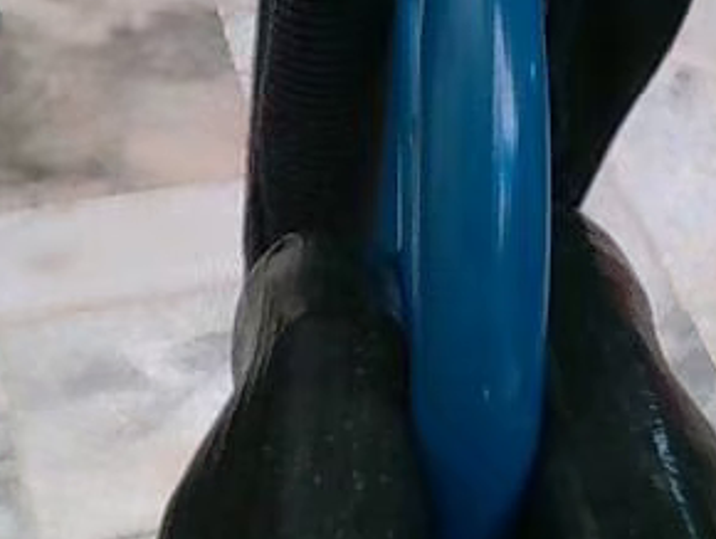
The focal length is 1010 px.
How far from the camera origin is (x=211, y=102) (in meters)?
1.034

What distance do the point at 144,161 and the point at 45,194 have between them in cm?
10.2

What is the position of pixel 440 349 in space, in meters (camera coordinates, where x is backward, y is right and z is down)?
(-0.063, 0.005, 0.005)

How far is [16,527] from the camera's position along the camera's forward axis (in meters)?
0.839

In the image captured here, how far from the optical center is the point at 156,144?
1013mm

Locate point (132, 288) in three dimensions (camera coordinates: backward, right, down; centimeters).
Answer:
(-93.7, -21.1, 1.6)

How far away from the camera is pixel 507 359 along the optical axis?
62 mm

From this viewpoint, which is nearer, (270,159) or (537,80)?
(537,80)

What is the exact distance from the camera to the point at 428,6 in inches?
2.79

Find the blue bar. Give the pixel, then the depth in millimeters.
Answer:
[470,236], 64 millimeters

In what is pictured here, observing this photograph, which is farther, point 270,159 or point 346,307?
point 270,159

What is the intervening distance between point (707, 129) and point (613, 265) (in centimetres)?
101.1

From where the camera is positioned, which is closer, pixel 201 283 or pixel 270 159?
pixel 270 159

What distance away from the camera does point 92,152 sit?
1012mm

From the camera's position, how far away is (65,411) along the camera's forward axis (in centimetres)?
88.3

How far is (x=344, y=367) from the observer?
0.216ft

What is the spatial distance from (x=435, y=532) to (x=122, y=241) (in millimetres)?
929

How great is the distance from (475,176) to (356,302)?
0.013 m
